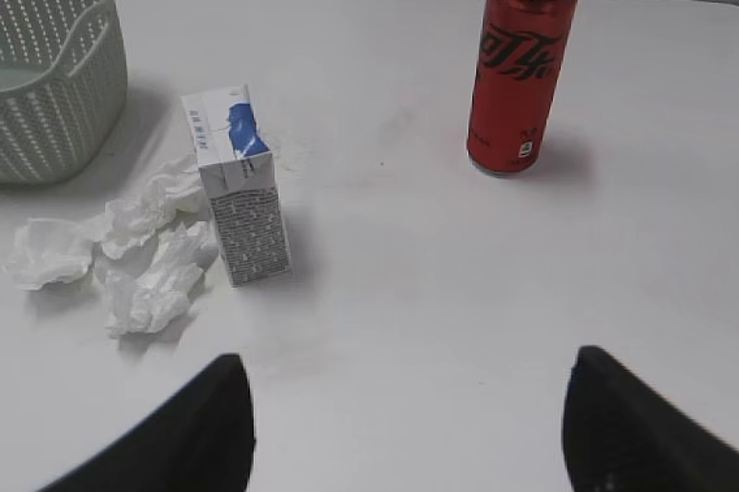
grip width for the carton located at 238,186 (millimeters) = 36
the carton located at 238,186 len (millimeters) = 115
